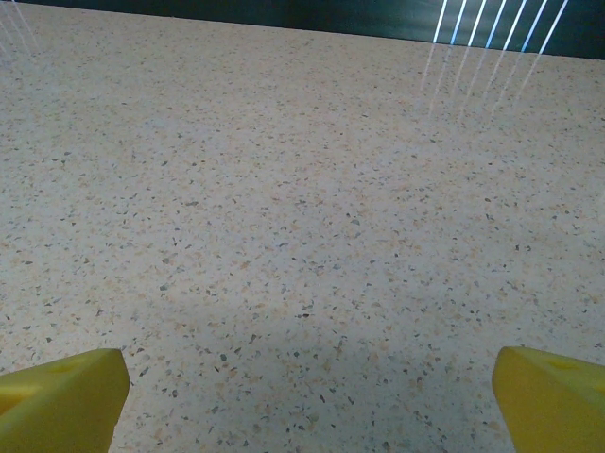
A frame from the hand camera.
> Where along the depth axis is the point at <139, 225>, counting from the camera? (in millimetres) Number only.
218
> Where along the depth axis is the point at <535, 368>, counting from the camera? (in millimetres) Number only.
78
> Where along the depth axis is the point at <444, 419>, counting from the camera? (in millimetres) Number only.
153
> Where along the depth axis is the point at <229, 400>, counting from the camera? (in millimetres) Number only.
155
> Where along the depth axis is the point at <371, 164>, counting from the camera? (in millimetres) Number only.
260
> Where along the depth axis is the point at <440, 47>, counting from the camera? (in millimetres) Number only.
390
